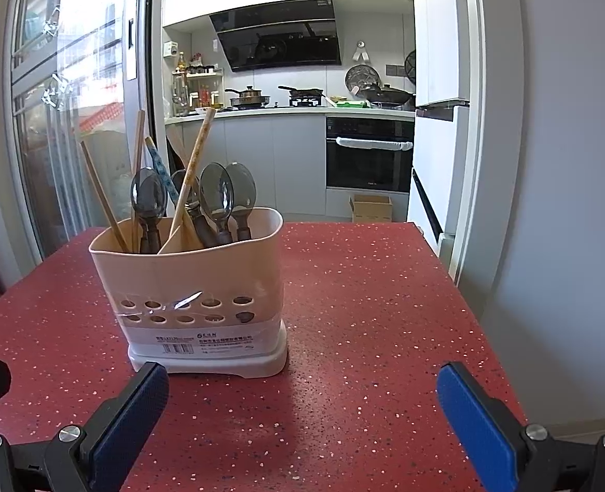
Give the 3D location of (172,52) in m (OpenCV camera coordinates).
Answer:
(-1.002, -1.532, 2.011)

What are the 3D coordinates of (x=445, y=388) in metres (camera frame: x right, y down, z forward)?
(0.052, 0.051, 0.099)

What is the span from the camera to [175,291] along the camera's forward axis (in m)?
0.22

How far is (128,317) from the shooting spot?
9.09 inches

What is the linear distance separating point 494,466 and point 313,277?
366 millimetres

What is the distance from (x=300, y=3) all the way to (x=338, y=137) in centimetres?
98.6

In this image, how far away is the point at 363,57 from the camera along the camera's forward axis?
202.4cm

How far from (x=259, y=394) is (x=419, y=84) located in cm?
125.0

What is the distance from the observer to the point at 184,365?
9.81 inches

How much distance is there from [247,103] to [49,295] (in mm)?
2013

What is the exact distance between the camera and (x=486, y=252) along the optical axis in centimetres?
46.0

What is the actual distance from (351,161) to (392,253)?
1.51 metres

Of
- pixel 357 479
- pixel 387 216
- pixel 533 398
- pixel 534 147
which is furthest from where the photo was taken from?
pixel 387 216

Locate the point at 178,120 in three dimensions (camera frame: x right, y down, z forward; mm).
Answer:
(-865, -896, 2008)

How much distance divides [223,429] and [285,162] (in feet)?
6.28

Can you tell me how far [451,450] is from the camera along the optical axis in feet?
0.59

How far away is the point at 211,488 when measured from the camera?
0.16 metres

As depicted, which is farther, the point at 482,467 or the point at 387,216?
the point at 387,216

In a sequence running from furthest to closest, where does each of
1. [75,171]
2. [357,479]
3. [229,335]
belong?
1. [75,171]
2. [229,335]
3. [357,479]

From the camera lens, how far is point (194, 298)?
0.730ft

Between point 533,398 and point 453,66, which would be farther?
point 533,398

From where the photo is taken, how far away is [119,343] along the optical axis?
29.6 centimetres

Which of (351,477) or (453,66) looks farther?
(453,66)
